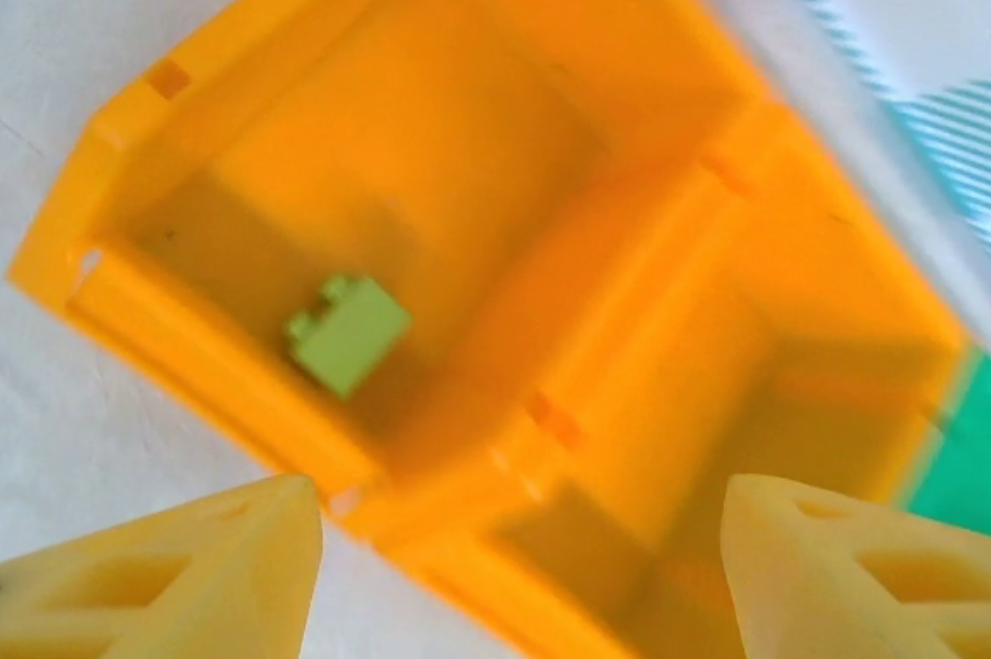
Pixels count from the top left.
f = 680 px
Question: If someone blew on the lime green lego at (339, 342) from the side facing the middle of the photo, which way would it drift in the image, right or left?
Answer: left

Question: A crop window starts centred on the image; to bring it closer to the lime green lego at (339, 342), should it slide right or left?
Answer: left

